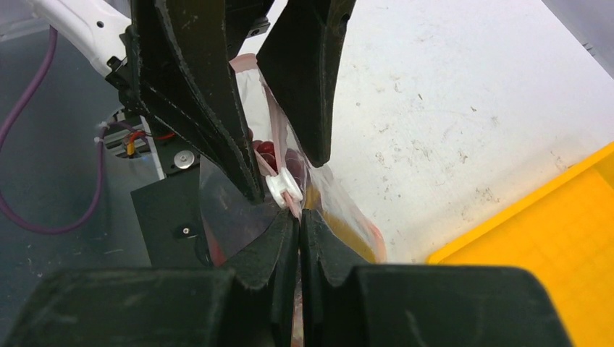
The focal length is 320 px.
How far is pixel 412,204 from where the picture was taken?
approximately 466 mm
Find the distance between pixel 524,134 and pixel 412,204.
approximately 239 mm
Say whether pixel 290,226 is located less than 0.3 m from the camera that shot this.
yes
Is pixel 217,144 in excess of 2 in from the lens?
yes
